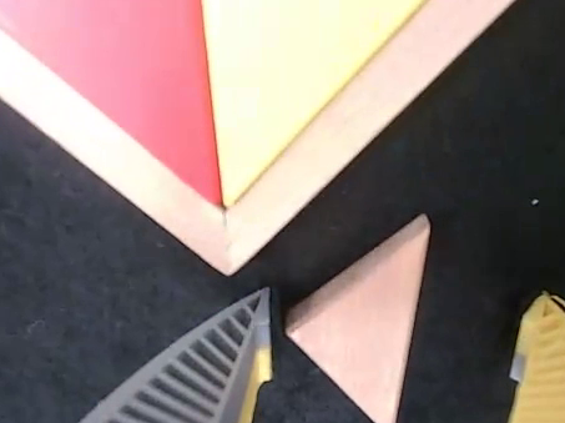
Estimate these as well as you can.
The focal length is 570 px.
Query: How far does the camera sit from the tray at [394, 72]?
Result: approximately 9.9 centimetres
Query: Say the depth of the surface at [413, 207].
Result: approximately 11.1 centimetres
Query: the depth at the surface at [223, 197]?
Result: approximately 11.0 centimetres
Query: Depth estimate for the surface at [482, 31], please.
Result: approximately 9.7 centimetres
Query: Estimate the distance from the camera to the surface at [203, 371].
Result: approximately 9.8 centimetres
